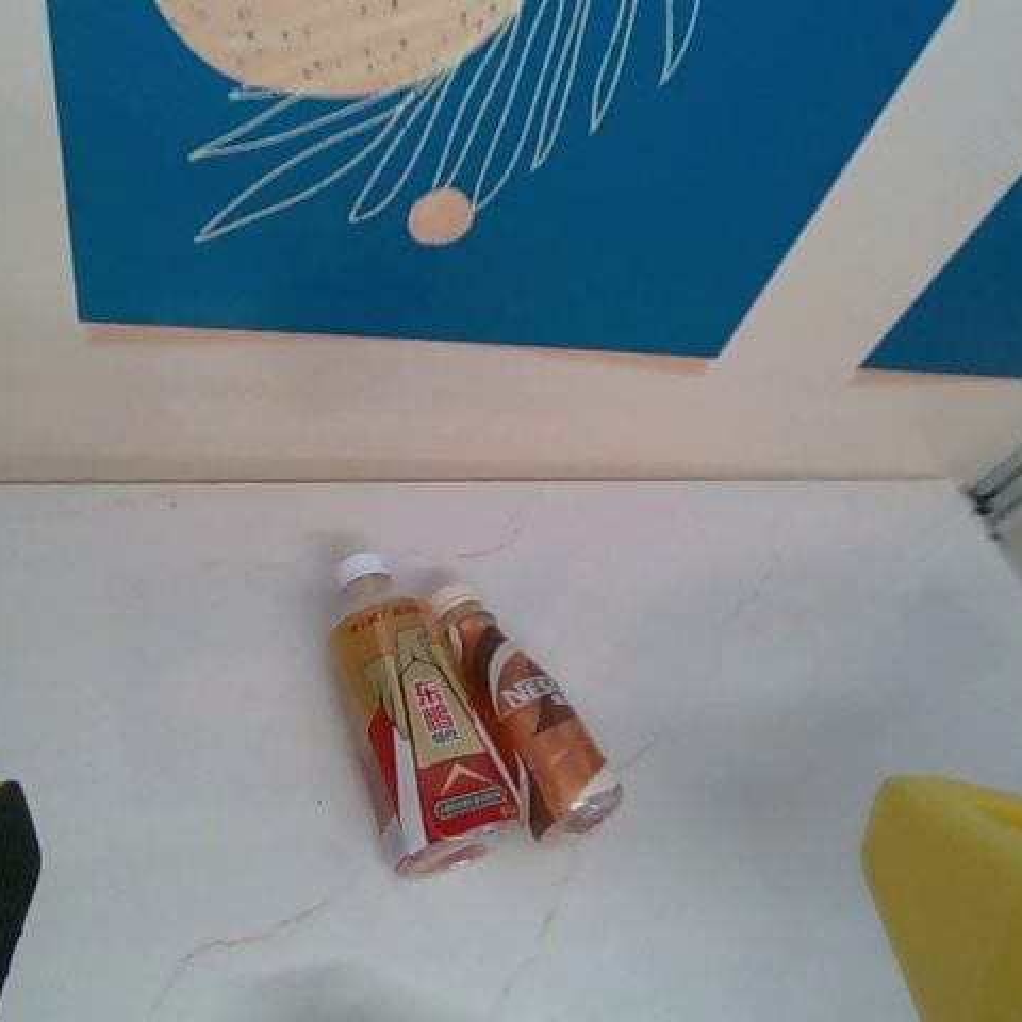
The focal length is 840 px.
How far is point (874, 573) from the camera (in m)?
0.677
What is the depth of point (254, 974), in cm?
40.2
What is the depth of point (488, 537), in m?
0.602
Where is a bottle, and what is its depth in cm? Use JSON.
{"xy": [567, 782], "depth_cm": 43.5}
